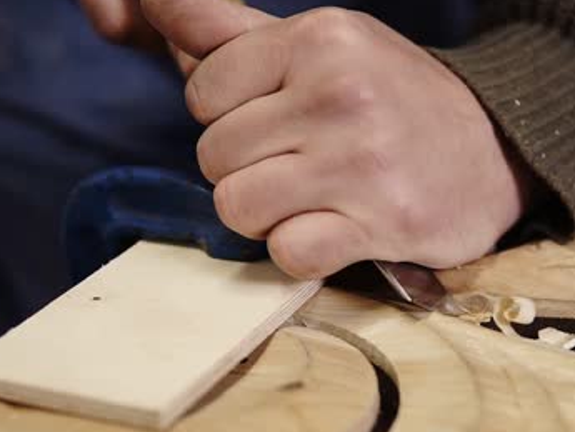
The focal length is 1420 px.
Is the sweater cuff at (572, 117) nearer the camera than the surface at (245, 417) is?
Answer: no
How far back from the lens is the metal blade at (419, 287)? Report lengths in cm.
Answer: approximately 50.2 centimeters
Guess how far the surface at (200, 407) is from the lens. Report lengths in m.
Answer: approximately 0.447 meters
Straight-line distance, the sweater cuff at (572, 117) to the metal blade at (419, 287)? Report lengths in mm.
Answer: approximately 111 millimeters
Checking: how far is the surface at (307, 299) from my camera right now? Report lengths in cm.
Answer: approximately 50.1 centimeters
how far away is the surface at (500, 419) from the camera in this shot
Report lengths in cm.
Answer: approximately 43.6 centimeters
